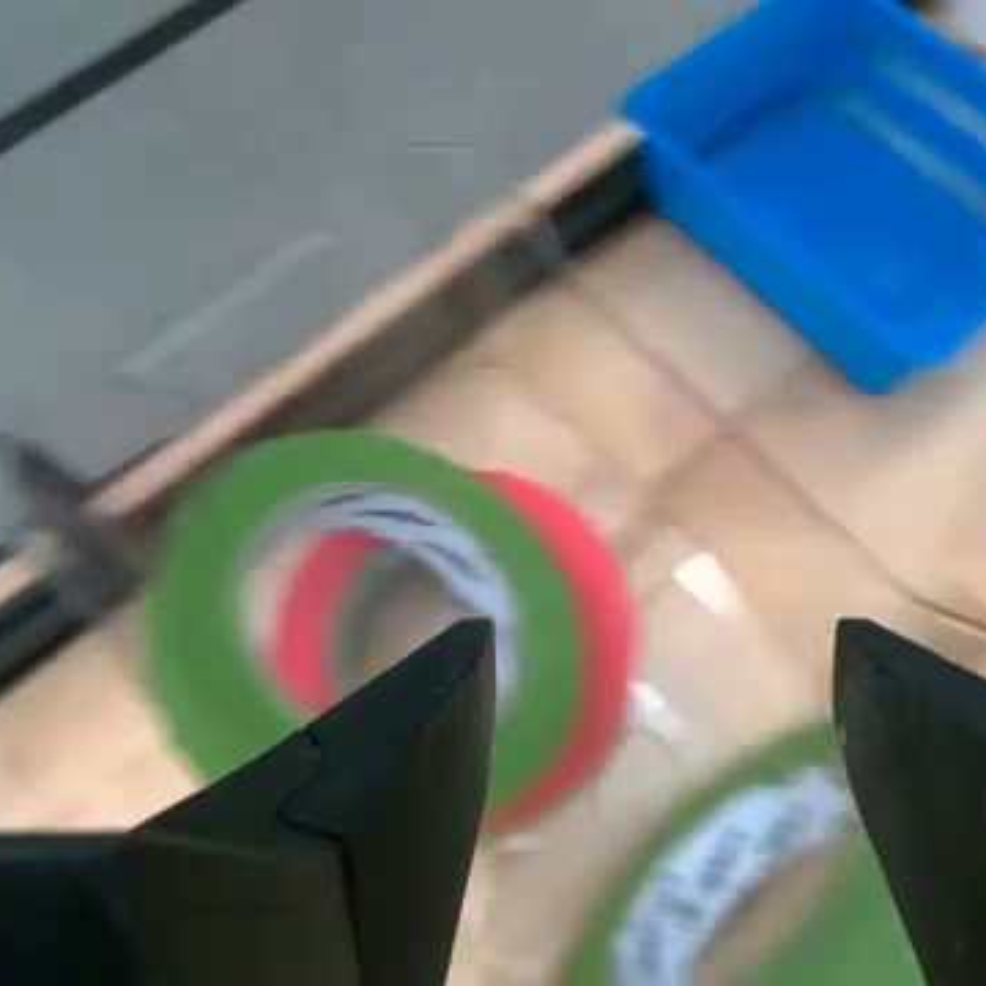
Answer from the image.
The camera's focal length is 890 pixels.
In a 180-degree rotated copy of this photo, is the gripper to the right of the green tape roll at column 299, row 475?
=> No
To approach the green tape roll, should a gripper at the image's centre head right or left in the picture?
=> Left
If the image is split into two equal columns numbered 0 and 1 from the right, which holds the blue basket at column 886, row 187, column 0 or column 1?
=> Column 0
